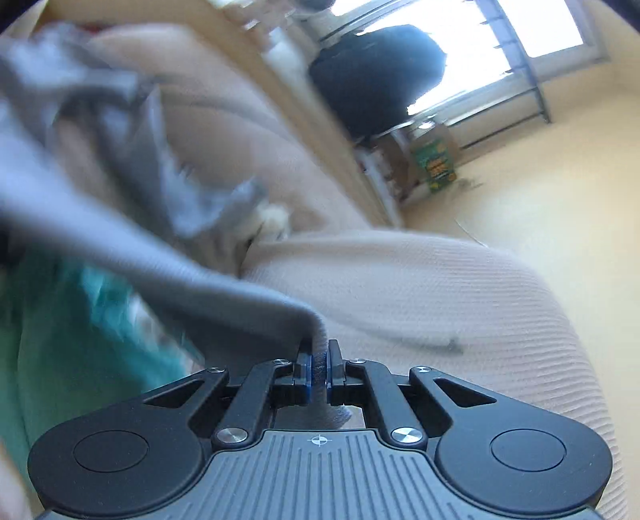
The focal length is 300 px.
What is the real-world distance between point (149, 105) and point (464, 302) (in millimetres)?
493

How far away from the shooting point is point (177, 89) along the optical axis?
398mm

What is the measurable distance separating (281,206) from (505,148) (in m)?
1.088

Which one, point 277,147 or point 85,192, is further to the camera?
point 277,147

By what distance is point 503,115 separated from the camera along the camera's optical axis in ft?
3.467

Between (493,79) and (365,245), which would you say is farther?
(493,79)

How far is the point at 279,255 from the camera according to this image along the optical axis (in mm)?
442

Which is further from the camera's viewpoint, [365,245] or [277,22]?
[277,22]

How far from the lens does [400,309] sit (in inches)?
13.49

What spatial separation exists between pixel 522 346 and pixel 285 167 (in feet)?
1.614

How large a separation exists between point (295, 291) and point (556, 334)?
0.347m

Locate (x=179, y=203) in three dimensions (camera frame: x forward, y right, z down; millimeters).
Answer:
(356, -189, -96)

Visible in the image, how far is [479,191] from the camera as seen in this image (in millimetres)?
968

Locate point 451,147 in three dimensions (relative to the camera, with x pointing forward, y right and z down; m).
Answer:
(1.042, 0.515, -0.519)

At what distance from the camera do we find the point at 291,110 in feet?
2.283

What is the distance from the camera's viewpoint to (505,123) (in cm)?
107.2

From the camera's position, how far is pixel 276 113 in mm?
624
